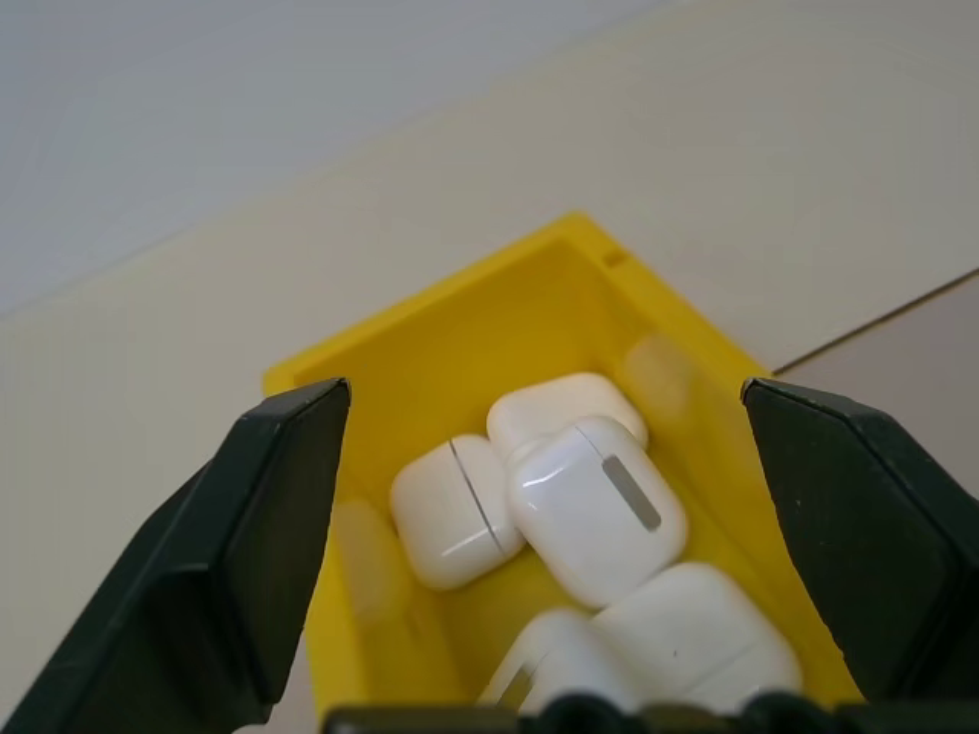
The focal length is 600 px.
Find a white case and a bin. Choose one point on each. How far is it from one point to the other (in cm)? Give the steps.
White case: pixel (592, 505), depth ≈ 16.9 cm
Bin: pixel (562, 302), depth ≈ 20.5 cm
Gap in the image plane ≈ 6.2 cm
Depth gap = 20.5 − 16.9 = 3.6 cm
Total distance = √(gap in the image plane² + depth gap²) = √(6.2² + 3.6²) = 7.2 cm
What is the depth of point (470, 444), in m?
0.21
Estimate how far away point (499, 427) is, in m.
0.20
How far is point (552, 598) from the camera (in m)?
0.19
